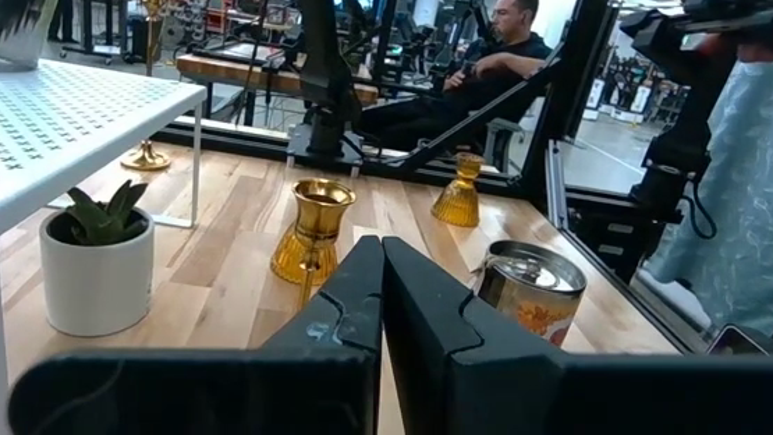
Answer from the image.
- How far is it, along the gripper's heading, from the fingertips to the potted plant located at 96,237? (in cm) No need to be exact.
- Around 20 centimeters.
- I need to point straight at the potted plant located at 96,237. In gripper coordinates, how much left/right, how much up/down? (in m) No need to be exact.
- Left: 0.19 meters, down: 0.09 meters.
